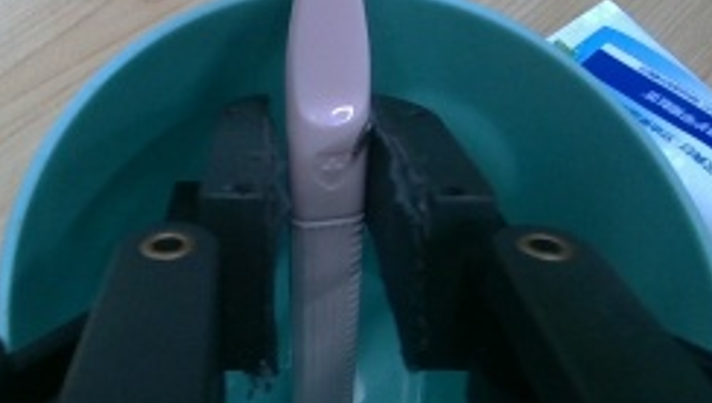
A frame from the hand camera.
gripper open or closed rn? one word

Closed

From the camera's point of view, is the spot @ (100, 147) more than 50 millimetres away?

Yes

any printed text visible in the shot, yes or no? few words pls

Yes, on the right side

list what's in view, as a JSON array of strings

["black gripper fingers", "long pinkish object with a ridged edge", "teal round container", "blue and white printed packet", "light wood-grain surface"]

